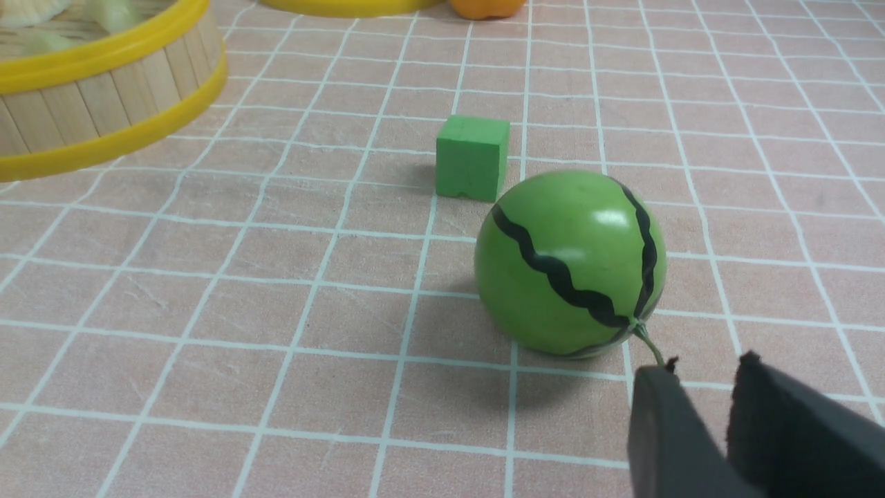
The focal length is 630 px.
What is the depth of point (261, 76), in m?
0.465
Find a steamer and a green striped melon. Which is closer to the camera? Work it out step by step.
Steamer: pixel (90, 96), depth ≈ 35.9 cm
Green striped melon: pixel (571, 263), depth ≈ 22.3 cm
Depths: 22.3 < 35.9
Closer to the camera: green striped melon
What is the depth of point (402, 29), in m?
0.527
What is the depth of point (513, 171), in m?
0.377
